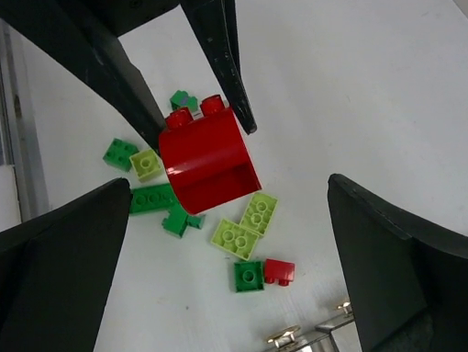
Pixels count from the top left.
Input: Scanning upward from the bottom edge of the image, which of the green brick seen at [232, 238] or the red lego seen at [204, 153] do you hit last?
Output: the red lego
Input: Working up from the photo's lower edge, would the red lego seen at [204, 153] be met sooner than the green brick seen at [232, 238]?
Output: no
